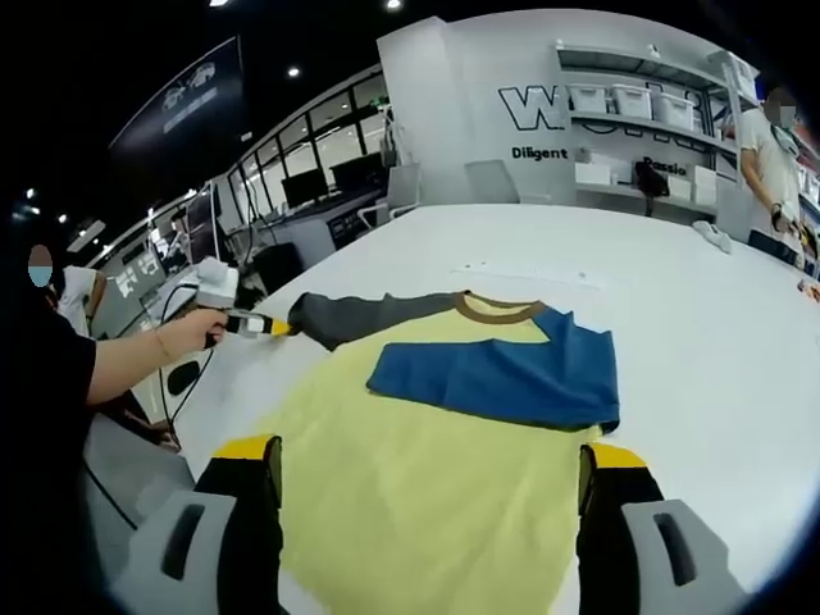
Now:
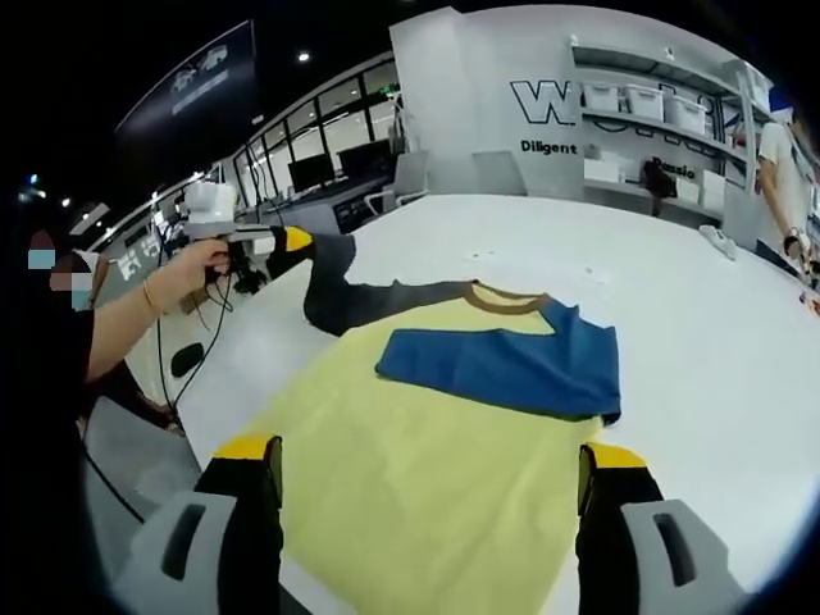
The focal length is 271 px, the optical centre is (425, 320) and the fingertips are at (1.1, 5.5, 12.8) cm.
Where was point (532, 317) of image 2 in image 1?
[525, 325]
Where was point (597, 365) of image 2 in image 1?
[594, 372]
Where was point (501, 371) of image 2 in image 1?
[494, 382]
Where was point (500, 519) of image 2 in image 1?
[498, 531]
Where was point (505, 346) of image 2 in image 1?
[498, 357]
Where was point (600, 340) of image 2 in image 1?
[596, 345]
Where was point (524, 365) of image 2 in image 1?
[518, 376]
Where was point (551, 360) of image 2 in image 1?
[546, 369]
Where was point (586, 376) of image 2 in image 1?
[582, 384]
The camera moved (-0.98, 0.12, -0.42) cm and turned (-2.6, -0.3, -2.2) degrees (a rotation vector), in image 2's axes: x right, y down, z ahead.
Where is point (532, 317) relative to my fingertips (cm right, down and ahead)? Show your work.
In image 1: (525, 325)
Lens distortion: small
Without the rotation = (525, 325) rotated by (2.6, 0.3, 2.2) degrees = (527, 317)
Shift in x = 527 - 532 = -5 px, too small to triangulate
Depth by eye ≈ 35.0 cm
Right of the camera ≈ 14.6 cm
Down from the camera ≈ -0.5 cm
From the fingertips = (right, down, depth) - fingertips = (14.6, -0.5, 35.0) - (1.1, 5.5, 12.8) = (13.5, -6.0, 22.2) cm
Is that point where the fingertips would close? no
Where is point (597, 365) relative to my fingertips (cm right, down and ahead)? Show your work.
In image 1: (594, 372)
Lens distortion: too large to triangulate
Depth by eye ≈ 25.4 cm
Right of the camera ≈ 19.2 cm
Down from the camera ≈ 5.0 cm
From the fingertips = (right, down, depth) - fingertips = (19.2, 5.0, 25.4) - (1.1, 5.5, 12.8) = (18.1, -0.5, 12.6) cm
Is that point where the fingertips would close? no
